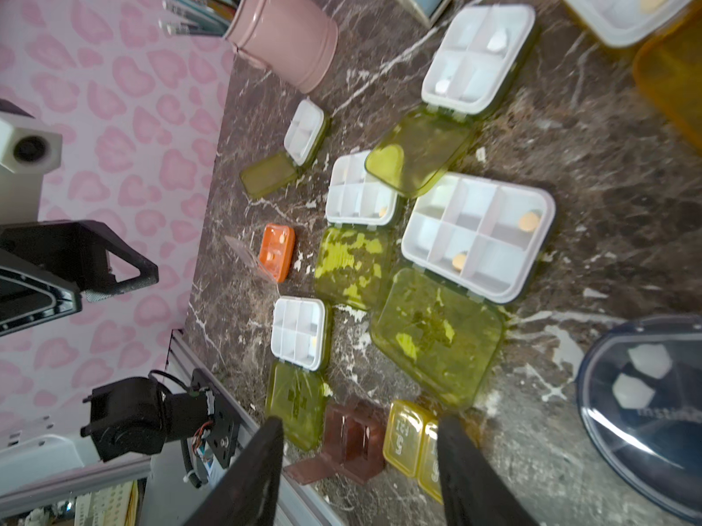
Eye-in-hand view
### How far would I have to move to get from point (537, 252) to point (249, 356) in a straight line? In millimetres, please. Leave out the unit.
385

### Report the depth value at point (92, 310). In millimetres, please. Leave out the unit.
628

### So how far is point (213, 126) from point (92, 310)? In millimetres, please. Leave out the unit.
470

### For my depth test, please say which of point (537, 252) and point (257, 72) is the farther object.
point (257, 72)

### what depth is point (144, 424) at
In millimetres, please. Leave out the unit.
390

